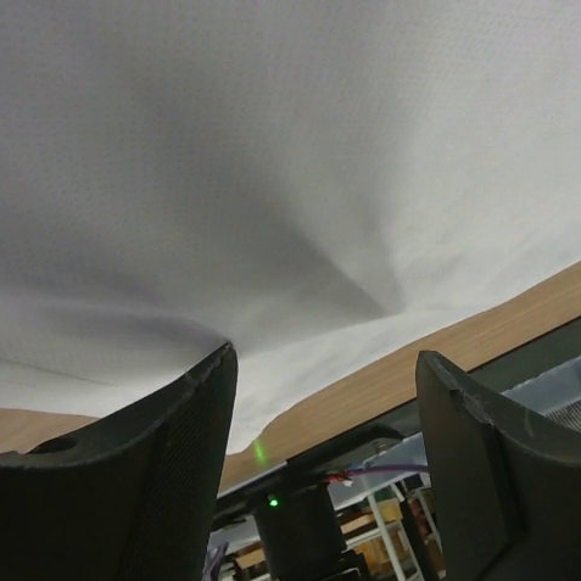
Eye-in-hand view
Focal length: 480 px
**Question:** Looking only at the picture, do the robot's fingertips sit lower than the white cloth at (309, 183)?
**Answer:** Yes.

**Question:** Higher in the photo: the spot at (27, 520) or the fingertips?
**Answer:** The fingertips.

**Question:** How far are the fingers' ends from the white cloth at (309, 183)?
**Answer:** 64 mm.

